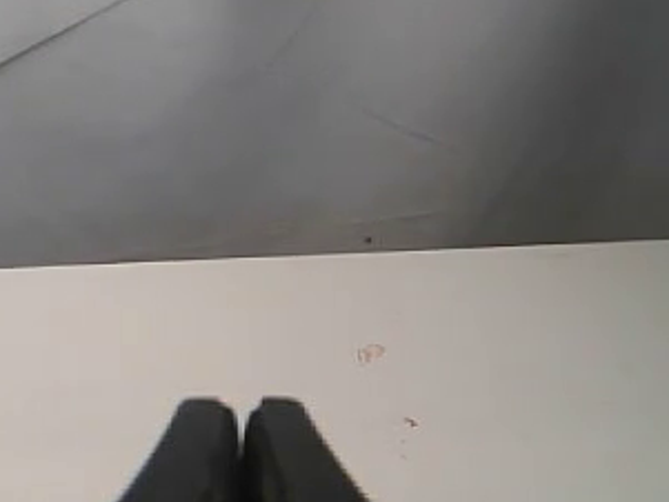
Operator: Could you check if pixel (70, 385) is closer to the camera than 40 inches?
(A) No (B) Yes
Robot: (B) Yes
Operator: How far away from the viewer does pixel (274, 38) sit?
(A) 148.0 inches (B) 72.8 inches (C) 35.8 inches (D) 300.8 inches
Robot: (C) 35.8 inches
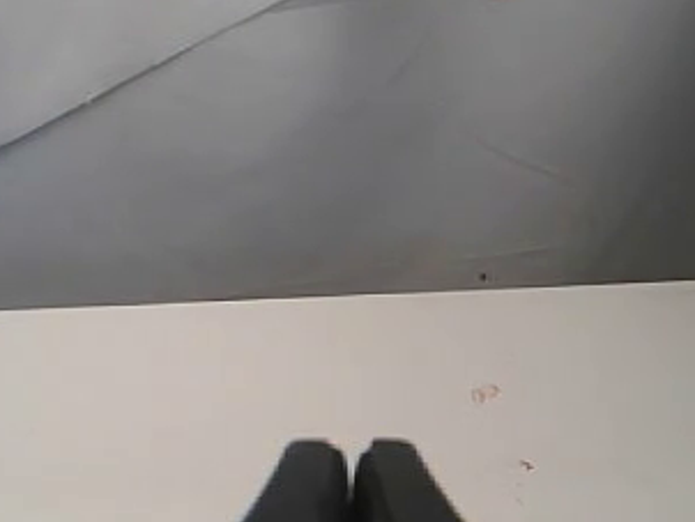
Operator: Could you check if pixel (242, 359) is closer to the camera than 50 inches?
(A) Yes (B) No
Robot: (A) Yes
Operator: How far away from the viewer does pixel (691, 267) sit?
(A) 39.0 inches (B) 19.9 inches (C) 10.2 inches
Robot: (A) 39.0 inches
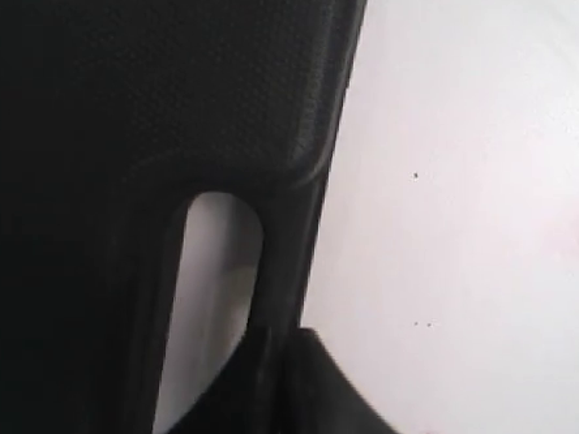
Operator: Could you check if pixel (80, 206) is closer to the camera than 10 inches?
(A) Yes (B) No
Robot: (A) Yes
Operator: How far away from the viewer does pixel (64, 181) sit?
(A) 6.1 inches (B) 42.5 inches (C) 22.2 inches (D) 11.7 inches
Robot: (A) 6.1 inches
